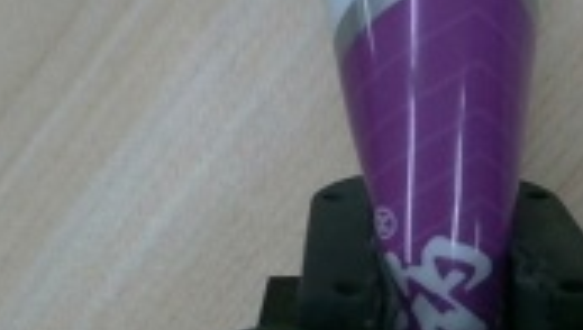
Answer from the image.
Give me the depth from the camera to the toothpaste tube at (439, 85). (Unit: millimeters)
The camera is 78 millimetres from the toothpaste tube at (439, 85).
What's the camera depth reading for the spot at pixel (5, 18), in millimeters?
That's 135 millimetres.
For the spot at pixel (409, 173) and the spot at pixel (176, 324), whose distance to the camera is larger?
The spot at pixel (176, 324) is the farther one.
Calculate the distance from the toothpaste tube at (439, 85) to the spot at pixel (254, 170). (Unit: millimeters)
approx 53 millimetres
